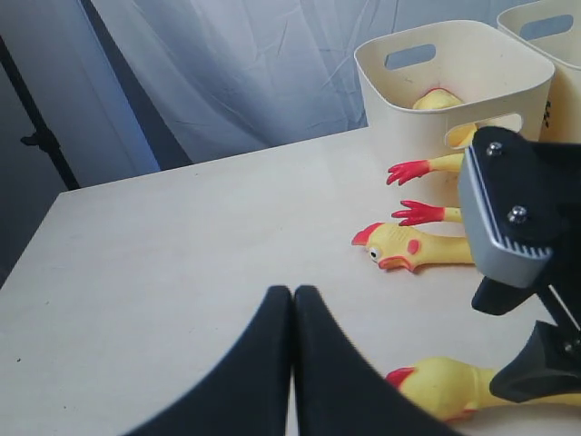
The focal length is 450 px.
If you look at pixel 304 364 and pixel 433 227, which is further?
pixel 433 227

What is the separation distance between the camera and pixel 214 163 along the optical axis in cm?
75.3

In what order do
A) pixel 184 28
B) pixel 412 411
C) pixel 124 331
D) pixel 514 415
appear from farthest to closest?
pixel 184 28 > pixel 124 331 > pixel 514 415 > pixel 412 411

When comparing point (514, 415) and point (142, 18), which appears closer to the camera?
point (514, 415)

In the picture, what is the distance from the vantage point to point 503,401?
327 mm

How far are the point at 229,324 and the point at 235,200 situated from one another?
22.4 centimetres

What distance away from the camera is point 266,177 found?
27.01 inches

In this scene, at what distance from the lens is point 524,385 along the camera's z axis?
0.821 feet

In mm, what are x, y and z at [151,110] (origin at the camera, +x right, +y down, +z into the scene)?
(-322, -203, 1047)

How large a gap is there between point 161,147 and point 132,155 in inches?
3.67

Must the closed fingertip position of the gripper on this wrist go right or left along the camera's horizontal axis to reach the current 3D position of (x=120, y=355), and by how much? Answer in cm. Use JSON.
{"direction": "left", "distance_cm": 17.8}

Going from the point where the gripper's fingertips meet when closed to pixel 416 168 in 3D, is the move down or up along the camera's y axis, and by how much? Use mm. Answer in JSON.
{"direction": "up", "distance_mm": 61}

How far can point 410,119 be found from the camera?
0.463m

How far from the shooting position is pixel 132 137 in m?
1.124

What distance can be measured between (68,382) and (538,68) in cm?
59.3

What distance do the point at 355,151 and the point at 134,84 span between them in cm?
57.8

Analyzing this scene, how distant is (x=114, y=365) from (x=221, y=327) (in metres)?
0.114

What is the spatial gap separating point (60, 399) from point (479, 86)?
62.9 centimetres

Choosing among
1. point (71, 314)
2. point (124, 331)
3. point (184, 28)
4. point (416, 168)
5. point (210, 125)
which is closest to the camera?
point (416, 168)

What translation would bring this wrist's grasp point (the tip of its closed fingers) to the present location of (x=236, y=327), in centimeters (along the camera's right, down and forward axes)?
(-5.7, 10.4, 35.0)

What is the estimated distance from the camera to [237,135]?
1.042 metres

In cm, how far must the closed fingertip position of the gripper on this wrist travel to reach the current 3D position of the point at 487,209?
10.9

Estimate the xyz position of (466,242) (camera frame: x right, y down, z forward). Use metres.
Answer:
(0.180, 0.046, 0.458)

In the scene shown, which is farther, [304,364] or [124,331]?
[124,331]

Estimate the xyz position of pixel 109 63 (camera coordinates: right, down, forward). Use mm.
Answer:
(-394, -294, 987)

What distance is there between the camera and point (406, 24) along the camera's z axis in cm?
78.1

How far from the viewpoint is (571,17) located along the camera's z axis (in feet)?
2.133
